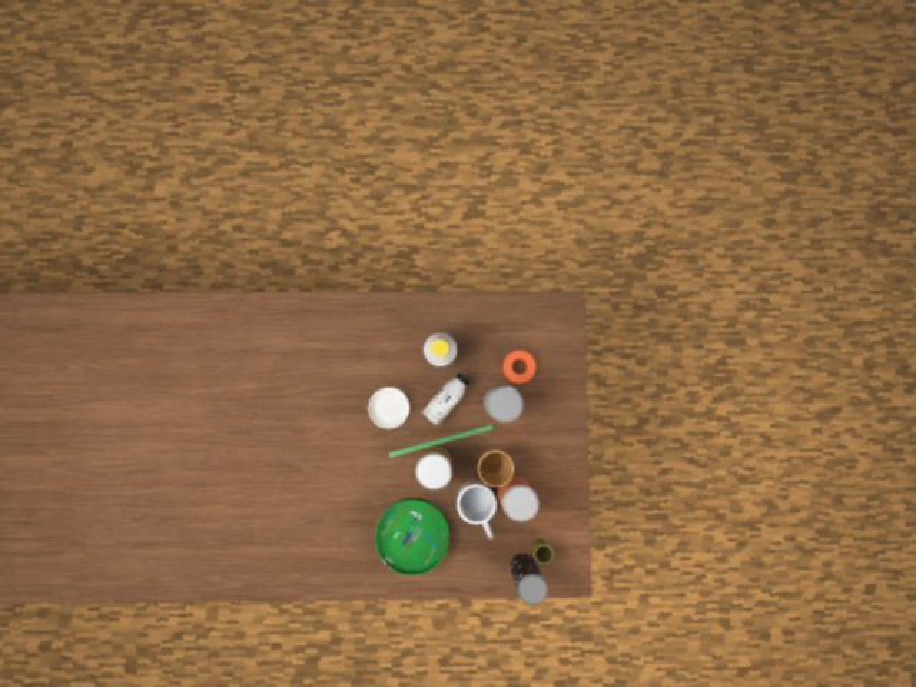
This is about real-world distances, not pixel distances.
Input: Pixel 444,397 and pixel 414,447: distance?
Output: 12.2 centimeters
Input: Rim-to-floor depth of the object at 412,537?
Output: 2.5 centimeters
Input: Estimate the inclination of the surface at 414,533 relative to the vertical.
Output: 90 deg
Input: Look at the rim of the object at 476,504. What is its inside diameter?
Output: 6.6 centimeters
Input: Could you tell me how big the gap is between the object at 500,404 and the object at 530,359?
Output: 1.7 centimeters
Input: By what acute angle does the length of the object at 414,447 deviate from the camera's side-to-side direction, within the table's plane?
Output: 15 deg
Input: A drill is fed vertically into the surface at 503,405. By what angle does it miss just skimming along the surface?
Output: 90 deg
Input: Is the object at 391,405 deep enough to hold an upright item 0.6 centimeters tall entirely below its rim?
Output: yes
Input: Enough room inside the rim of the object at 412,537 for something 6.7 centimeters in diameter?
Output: yes
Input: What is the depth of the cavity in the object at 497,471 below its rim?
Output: 8.7 centimeters
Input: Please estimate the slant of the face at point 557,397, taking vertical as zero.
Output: 90 deg
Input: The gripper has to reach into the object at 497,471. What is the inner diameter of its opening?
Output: 6.2 centimeters
